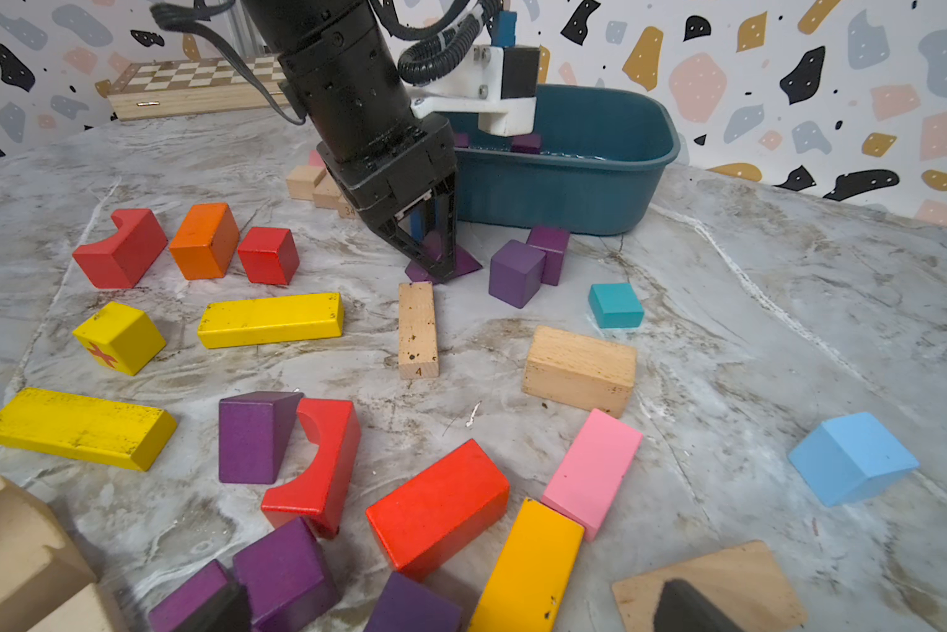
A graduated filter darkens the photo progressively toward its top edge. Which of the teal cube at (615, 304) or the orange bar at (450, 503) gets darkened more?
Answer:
The teal cube.
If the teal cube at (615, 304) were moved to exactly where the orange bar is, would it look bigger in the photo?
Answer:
Yes.
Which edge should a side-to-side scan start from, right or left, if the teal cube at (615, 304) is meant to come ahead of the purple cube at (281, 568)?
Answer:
Right.
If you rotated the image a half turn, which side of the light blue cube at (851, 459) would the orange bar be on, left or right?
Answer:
Right.
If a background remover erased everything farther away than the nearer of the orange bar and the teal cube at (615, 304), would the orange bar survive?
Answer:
Yes.
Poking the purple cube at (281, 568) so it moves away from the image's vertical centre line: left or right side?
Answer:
Right.
